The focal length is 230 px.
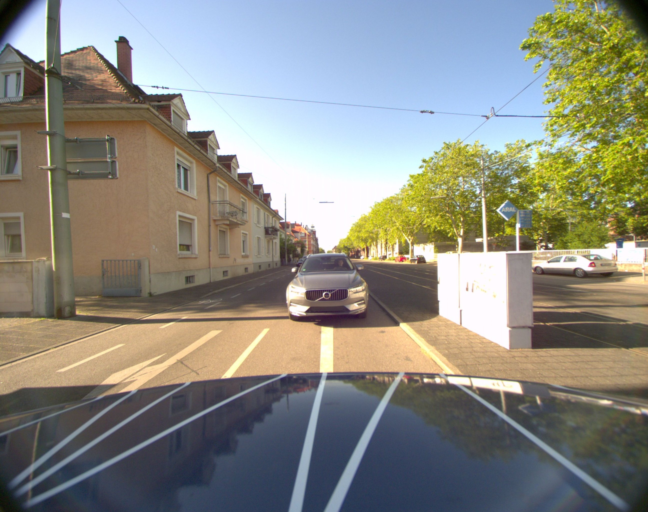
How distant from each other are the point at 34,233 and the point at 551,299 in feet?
63.3

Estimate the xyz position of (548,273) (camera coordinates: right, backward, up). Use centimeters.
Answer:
(1542, -1573, -104)

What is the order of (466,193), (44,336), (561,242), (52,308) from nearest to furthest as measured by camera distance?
(44,336) → (52,308) → (561,242) → (466,193)

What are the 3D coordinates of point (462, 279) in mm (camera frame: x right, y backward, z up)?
(2555, -4239, -394)

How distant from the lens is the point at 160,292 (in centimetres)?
985

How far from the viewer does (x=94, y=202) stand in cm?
918

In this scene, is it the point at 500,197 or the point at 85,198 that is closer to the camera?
the point at 85,198

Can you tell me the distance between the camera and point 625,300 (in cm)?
678

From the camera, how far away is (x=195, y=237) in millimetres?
12613

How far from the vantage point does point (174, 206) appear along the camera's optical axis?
431 inches

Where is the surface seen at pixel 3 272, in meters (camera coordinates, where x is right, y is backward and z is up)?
(-8.19, -5.79, -0.36)

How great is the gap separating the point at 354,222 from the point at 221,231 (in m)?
66.8

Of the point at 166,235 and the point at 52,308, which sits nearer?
the point at 52,308

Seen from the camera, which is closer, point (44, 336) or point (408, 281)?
point (44, 336)

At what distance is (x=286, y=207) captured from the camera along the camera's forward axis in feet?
127

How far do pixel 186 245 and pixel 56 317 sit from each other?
22.1 ft

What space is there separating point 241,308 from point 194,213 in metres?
7.71

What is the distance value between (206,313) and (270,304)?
2.08 meters

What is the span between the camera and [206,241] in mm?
13699

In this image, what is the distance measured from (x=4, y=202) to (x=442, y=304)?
1648cm

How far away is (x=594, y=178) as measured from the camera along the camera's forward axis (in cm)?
1386

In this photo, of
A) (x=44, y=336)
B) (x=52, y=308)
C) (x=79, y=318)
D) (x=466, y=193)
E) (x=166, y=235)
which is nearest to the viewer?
(x=44, y=336)

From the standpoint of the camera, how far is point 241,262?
19.1 metres
